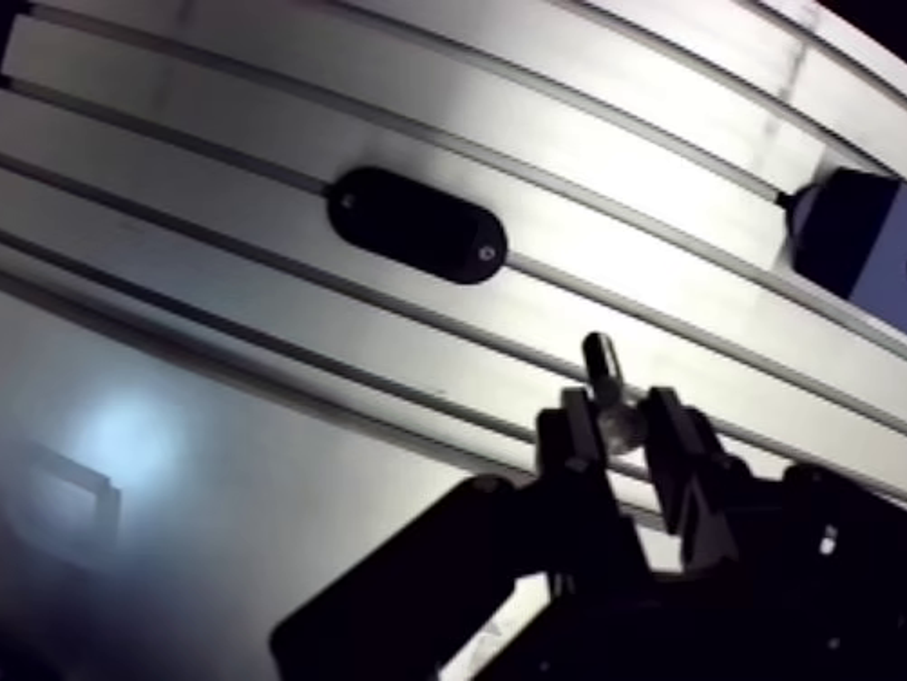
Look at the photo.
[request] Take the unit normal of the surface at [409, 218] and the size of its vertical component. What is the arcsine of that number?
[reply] 60 degrees
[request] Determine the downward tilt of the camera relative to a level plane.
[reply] 73 degrees
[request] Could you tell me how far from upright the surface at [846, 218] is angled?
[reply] 6 degrees
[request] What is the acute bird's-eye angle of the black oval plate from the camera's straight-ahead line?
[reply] 68 degrees
